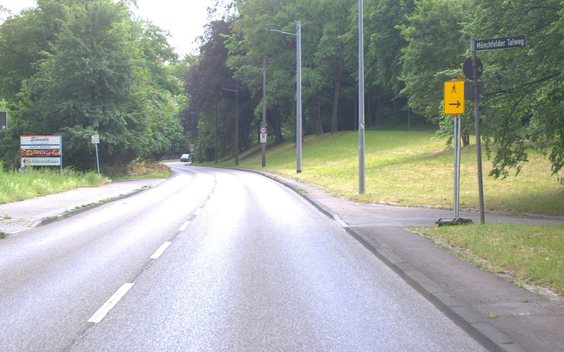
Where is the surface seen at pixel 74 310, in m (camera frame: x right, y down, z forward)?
(-2.08, 1.34, 10.98)

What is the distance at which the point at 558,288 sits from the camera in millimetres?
11418

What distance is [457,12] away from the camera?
5597cm

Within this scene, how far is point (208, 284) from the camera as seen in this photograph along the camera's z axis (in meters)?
13.3

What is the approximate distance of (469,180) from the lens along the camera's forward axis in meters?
37.0

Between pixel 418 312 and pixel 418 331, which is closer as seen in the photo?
pixel 418 331

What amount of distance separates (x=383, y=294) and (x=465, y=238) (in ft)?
18.2

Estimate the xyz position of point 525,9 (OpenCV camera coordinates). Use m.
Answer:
(5.77, -3.92, 26.05)

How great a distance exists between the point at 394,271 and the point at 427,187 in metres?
22.0

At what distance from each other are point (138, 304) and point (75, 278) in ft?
9.11

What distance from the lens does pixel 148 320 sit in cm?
1042

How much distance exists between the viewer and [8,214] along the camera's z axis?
2774cm

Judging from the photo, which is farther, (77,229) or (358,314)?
(77,229)

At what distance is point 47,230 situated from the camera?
23507 mm

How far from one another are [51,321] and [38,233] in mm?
12819

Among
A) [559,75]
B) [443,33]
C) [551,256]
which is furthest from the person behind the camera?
[443,33]

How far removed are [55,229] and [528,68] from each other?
11.7 metres

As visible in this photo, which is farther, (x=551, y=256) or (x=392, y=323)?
(x=551, y=256)

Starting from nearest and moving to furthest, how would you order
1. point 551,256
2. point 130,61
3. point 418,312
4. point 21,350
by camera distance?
1. point 21,350
2. point 418,312
3. point 551,256
4. point 130,61

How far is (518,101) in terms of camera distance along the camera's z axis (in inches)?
1021

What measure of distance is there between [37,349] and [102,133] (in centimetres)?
6265

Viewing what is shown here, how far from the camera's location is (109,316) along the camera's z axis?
10619 mm

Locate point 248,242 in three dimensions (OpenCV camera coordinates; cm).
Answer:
(-59, 117, 1932)
